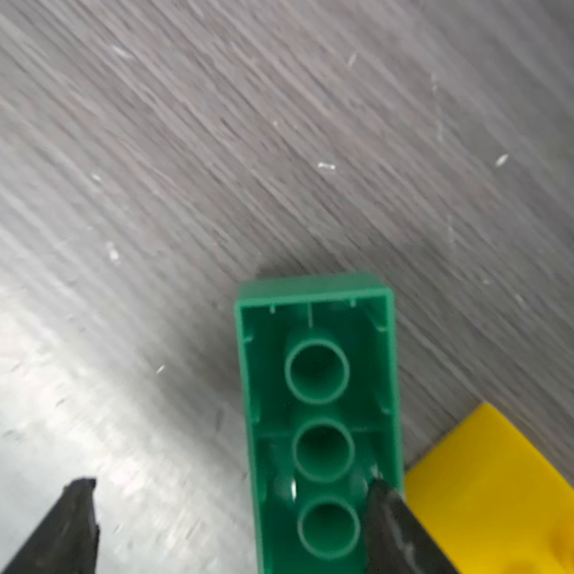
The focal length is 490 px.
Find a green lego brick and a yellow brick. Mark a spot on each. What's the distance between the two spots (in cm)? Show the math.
Green lego brick: pixel (318, 345), depth ≈ 10.8 cm
Yellow brick: pixel (506, 517), depth ≈ 10.9 cm
Offset in the image plane ≈ 5.6 cm
Depth offset = 10.9 − 10.8 = 0.1 cm
Total distance = √(offset in the image plane² + depth offset²) = √(5.6² + 0.1²) = 5.6 cm
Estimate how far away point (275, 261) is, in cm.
12.2
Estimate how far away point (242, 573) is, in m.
0.13
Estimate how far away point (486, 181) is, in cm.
11.9
